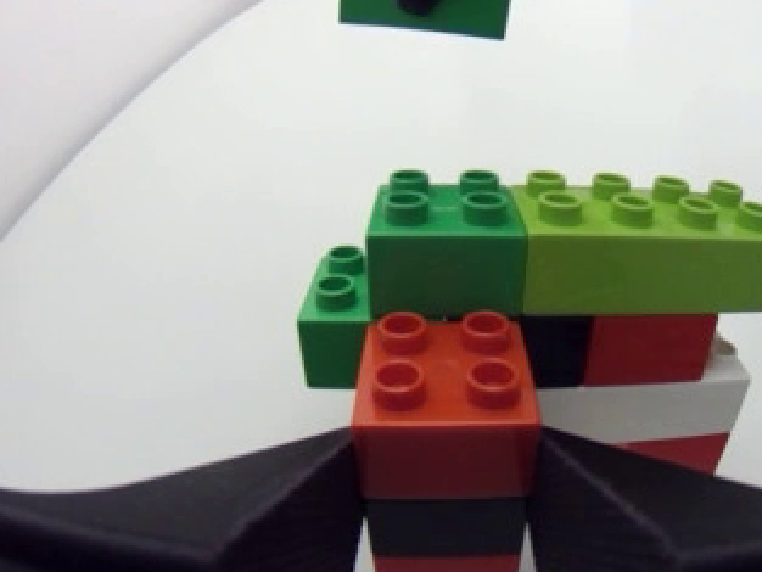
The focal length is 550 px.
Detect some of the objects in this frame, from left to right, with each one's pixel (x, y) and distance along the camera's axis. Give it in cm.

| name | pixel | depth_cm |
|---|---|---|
| red toy block | [441, 410] | 9.6 |
| red toy block | [660, 346] | 12.1 |
| red toy block | [702, 453] | 13.3 |
| white toy block | [712, 405] | 12.7 |

